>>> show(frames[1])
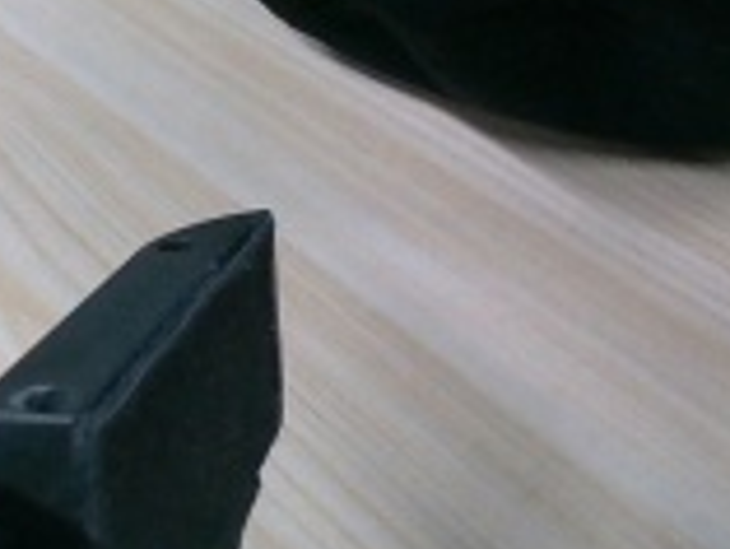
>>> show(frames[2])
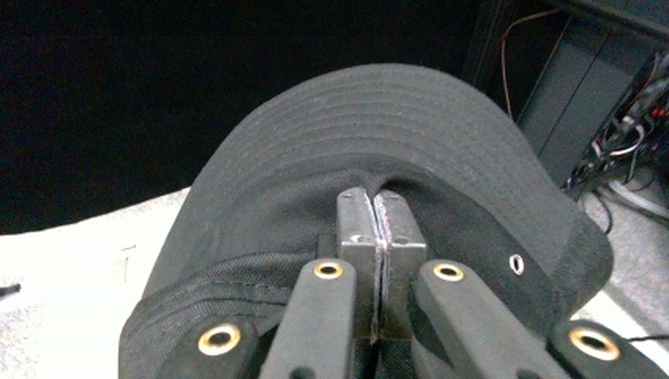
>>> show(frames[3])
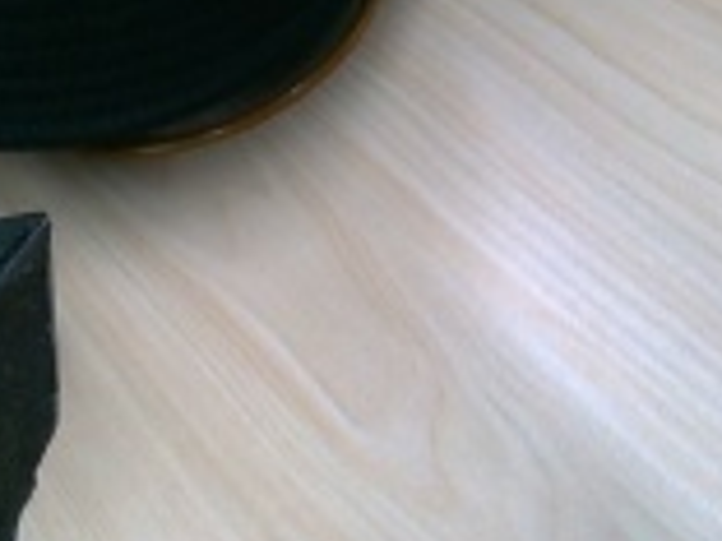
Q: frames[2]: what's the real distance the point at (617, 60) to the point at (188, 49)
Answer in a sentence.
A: Between the point at (617, 60) and the point at (188, 49), the distance is 1.222 meters.
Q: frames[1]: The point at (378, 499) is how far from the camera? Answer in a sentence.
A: From the look of it, the point at (378, 499) is 0.145 meters from the camera.
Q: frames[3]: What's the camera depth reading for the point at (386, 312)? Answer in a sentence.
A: The distance between the lens and the point at (386, 312) is 0.287 meters.
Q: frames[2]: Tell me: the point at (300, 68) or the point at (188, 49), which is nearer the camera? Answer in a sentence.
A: Of the two, the point at (300, 68) and the point at (188, 49), the one nearest the camera is the point at (188, 49).
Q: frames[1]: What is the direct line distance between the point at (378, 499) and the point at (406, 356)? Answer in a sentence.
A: The Euclidean distance from the point at (378, 499) to the point at (406, 356) measures 0.023 meters.
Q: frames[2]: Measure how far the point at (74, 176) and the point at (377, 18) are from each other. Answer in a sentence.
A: The distance of the point at (74, 176) from the point at (377, 18) is about 1.024 meters.
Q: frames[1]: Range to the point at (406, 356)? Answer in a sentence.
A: Relative to the camera, the point at (406, 356) sits at a depth of 0.158 meters.
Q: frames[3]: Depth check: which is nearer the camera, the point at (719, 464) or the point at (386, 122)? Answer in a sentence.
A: Between the point at (719, 464) and the point at (386, 122), the one more in the foreground is the point at (719, 464).
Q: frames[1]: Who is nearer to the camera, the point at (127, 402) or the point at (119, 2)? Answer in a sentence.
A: Looking at the point at (127, 402) and the point at (119, 2), the camera sits closer to the point at (127, 402).
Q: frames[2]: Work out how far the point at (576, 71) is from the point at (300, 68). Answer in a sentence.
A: The distance of the point at (576, 71) from the point at (300, 68) is about 0.896 meters.
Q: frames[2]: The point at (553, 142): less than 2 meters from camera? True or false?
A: true
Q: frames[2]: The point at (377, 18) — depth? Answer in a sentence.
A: The distance from the camera to the point at (377, 18) is 1.066 meters.
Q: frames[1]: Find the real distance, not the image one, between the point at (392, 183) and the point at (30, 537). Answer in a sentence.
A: The Euclidean distance from the point at (392, 183) to the point at (30, 537) measures 0.118 meters.
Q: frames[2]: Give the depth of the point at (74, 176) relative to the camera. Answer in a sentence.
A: From where the picture was taken, the point at (74, 176) is about 0.990 meters away.
